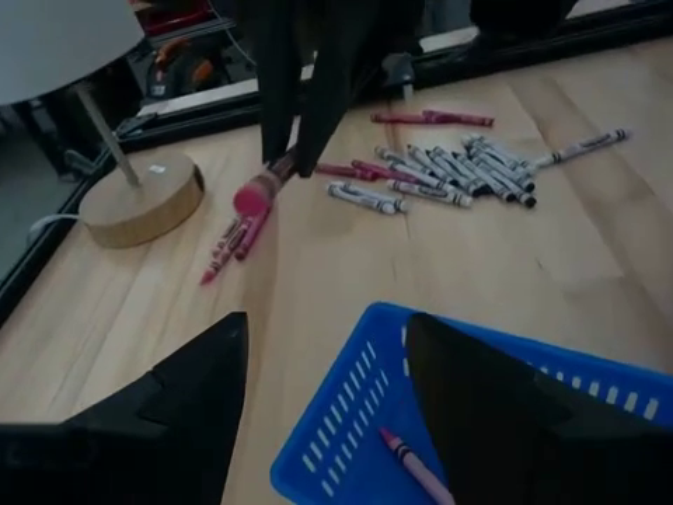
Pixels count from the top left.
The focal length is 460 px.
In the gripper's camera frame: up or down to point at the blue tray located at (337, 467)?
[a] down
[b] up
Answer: a
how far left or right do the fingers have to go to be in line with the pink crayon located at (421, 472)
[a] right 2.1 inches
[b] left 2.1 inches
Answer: a
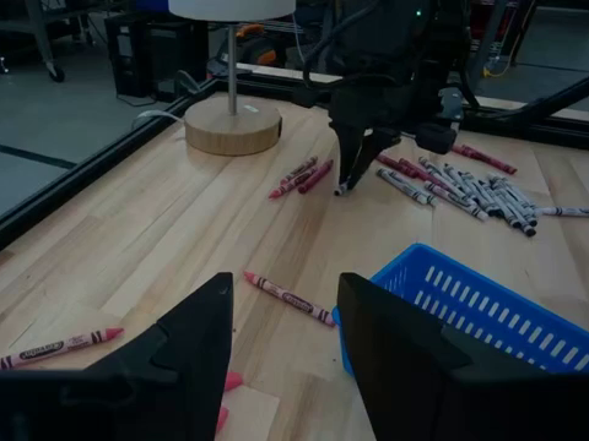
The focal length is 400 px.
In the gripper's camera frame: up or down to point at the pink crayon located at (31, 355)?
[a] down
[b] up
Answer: a
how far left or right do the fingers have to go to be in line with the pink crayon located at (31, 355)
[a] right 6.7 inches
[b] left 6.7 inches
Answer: b
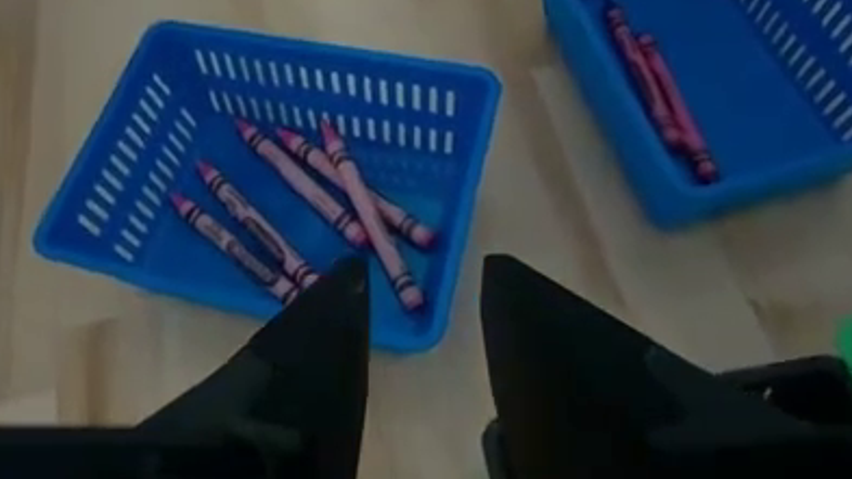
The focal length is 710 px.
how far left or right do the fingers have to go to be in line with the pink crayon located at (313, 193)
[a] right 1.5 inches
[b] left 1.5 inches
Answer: b
